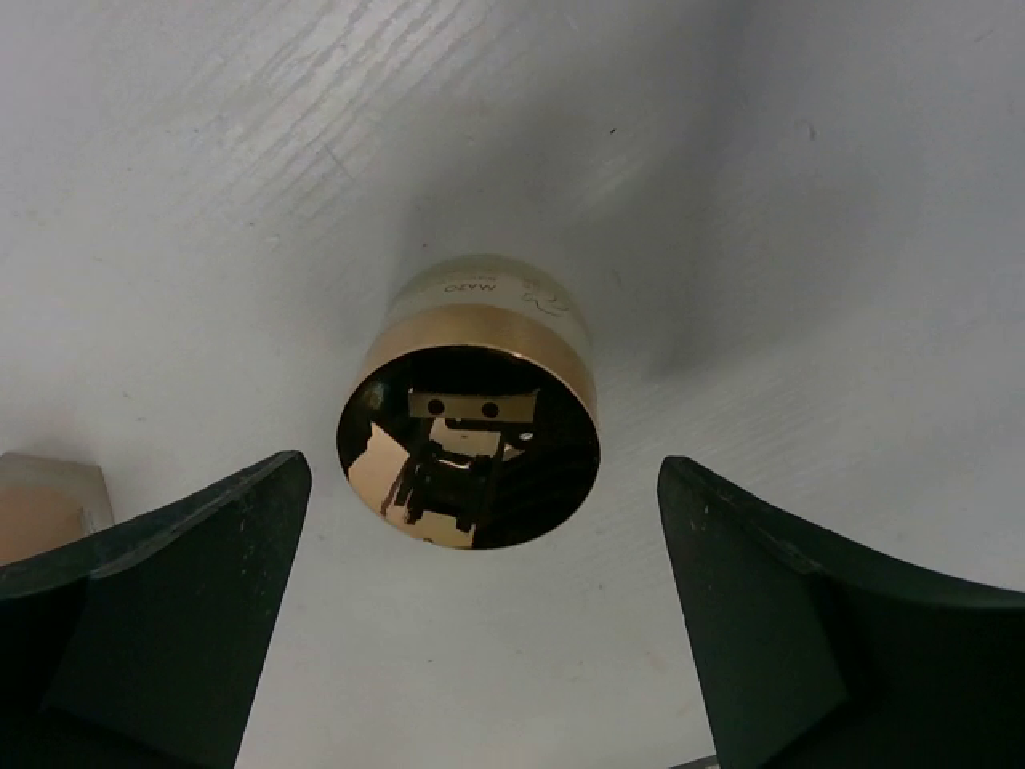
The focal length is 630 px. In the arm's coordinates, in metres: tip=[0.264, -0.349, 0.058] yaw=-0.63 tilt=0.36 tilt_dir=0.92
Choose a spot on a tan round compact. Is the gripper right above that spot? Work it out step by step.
Tan round compact: pixel (468, 425)
Where the gripper would land: (483, 466)
Gap right in the image ~ -0.002 m
Gap up in the image ~ 0.018 m
Image right, in the arm's axes = (cos(yaw), sin(yaw)) = (cos(-0.63), sin(-0.63)) = (0.808, -0.589)
Image up, in the arm's axes = (-sin(yaw), cos(yaw)) = (0.589, 0.808)
Move = gap right * image right + gap up * image up = -0.002 * (0.808, -0.589) + 0.018 * (0.589, 0.808) = (0.009, 0.016) m
New position = tip + move = (0.264, -0.349) + (0.009, 0.016) = (0.273, -0.333) m
Length of the move = sqrt(0.009**2 + 0.016**2) = 0.018 m
Lined up (within 0.02 m)? 0.018 < 0.02, so yes
